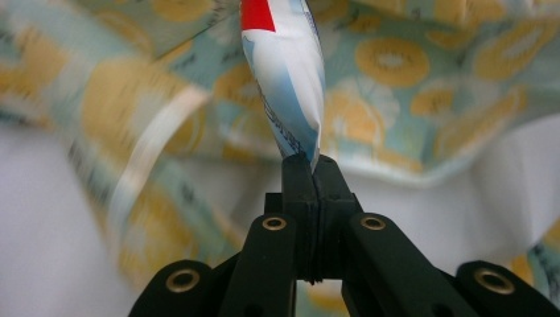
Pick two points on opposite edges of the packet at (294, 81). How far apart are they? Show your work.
Physical span ~ 2.3 cm
Edges: (259, 89), (324, 76)
Span in the image = sqrt((324 - 259)**2 + (89 - 76)**2) = 66 px
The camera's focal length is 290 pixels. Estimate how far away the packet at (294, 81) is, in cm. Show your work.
Depth = focal length * physical span / span in the image = 290 * 2.3 / 66 = 10.1 cm
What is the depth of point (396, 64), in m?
0.18
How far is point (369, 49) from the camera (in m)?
0.19
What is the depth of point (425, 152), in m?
0.16
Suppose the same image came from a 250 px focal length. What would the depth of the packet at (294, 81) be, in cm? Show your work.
Depth = focal length * physical span / span in the image = 250 * 2.3 / 66 = 8.7 cm
